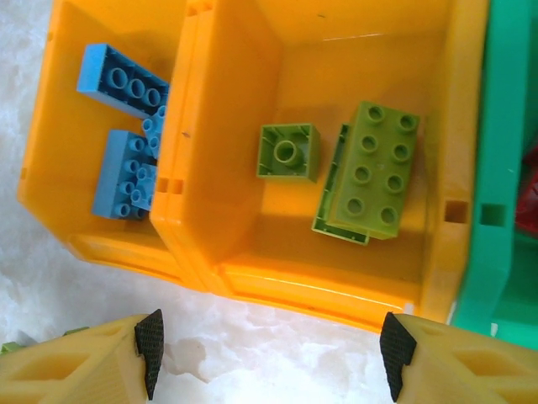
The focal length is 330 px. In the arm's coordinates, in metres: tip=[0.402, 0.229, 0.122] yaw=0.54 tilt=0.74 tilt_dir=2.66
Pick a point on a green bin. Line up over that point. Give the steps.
Green bin: at (496, 126)
Spot straight below the gripper: (333, 302)
Error right in the picture ≈ 0.064 m
Error up in the picture ≈ 0.061 m
Picture right, in the arm's axes = (cos(yaw), sin(yaw)) = (cos(0.54), sin(0.54)) = (0.858, 0.514)
Picture up, in the arm's axes = (-sin(yaw), cos(yaw)) = (-0.514, 0.858)
Move = error right × picture right + error up × picture up = 0.064 × (0.858, 0.514) + 0.061 × (-0.514, 0.858) = (0.024, 0.085) m
New position = tip + move = (0.402, 0.229) + (0.024, 0.085) = (0.426, 0.314) m
Length of the move = √(0.024² + 0.085²) = 0.088 m
Already lined up (within 0.02 m)? 0.088 ≥ 0.02, so no
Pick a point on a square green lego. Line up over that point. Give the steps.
Square green lego: at (288, 151)
Spot straight below the gripper: (333, 302)
Error right in the picture ≈ -0.029 m
Error up in the picture ≈ 0.082 m
Picture right, in the arm's axes = (cos(yaw), sin(yaw)) = (cos(0.54), sin(0.54)) = (0.858, 0.514)
Picture up, in the arm's axes = (-sin(yaw), cos(yaw)) = (-0.514, 0.858)
Move = error right × picture right + error up × picture up = -0.029 × (0.858, 0.514) + 0.082 × (-0.514, 0.858) = (-0.067, 0.055) m
New position = tip + move = (0.402, 0.229) + (-0.067, 0.055) = (0.335, 0.284) m
Length of the move = √((-0.067)² + 0.055²) = 0.087 m
Already lined up (within 0.02 m)? 0.087 ≥ 0.02, so no
